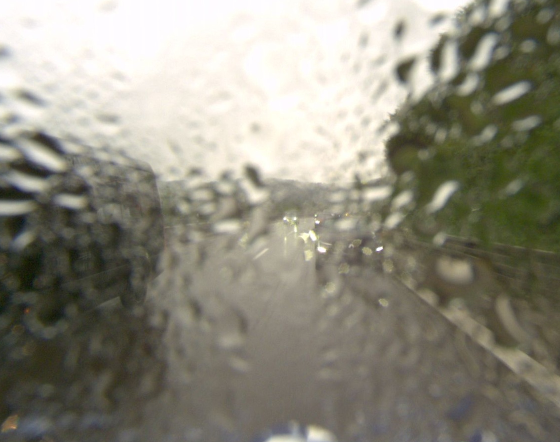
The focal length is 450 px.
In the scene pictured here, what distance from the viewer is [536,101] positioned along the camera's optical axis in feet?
50.5

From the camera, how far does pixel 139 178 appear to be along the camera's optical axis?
7.93 m

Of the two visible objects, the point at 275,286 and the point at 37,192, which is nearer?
the point at 37,192

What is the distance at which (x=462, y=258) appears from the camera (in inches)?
382

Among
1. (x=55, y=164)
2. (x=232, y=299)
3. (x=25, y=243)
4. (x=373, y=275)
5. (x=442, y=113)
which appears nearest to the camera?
(x=25, y=243)

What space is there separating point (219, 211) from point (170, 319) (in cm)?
5500

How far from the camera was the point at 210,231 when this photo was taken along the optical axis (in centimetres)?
3205

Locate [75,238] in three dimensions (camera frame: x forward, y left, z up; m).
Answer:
(5.90, 2.52, -0.22)

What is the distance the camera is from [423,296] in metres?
8.39

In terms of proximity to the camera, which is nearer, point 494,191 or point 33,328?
point 33,328

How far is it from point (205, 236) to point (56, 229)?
75.2ft

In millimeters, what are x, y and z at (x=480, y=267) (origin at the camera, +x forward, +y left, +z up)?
(8642, -4011, -914)

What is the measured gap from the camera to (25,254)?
4854 mm

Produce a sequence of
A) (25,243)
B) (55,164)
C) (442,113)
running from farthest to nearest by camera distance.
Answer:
(442,113) → (55,164) → (25,243)

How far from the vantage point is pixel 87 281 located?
239 inches

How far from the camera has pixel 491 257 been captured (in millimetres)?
8165

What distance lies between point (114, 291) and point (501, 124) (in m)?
15.6

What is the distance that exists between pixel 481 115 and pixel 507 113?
4.76m

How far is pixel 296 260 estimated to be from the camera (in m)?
15.0

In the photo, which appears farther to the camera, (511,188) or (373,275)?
(511,188)

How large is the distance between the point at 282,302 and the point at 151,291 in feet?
7.95

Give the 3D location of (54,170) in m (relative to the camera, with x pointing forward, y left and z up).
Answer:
(5.79, 2.73, 0.62)

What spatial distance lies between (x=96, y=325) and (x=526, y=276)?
22.0ft
